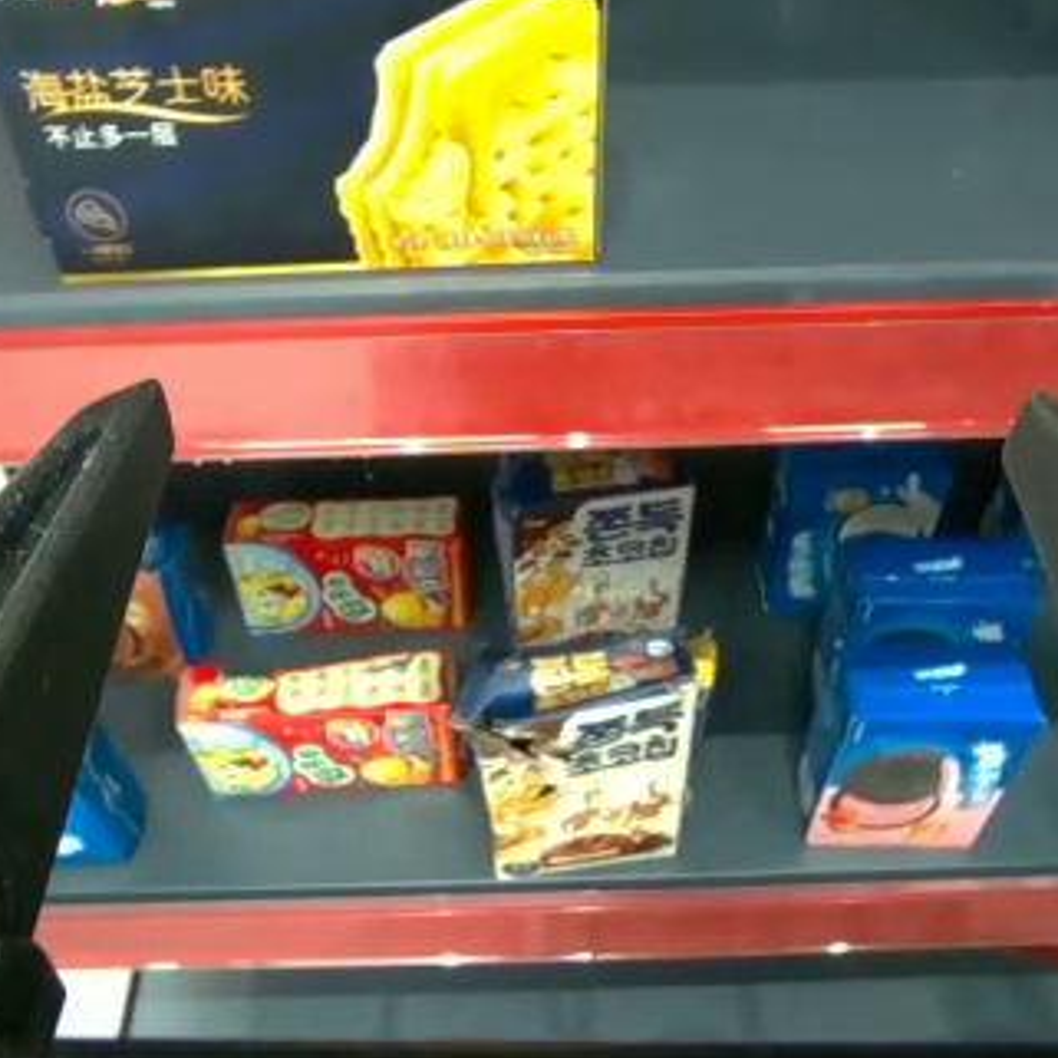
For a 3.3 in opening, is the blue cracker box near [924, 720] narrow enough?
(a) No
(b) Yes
a
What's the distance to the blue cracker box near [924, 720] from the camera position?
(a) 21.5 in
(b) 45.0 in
a
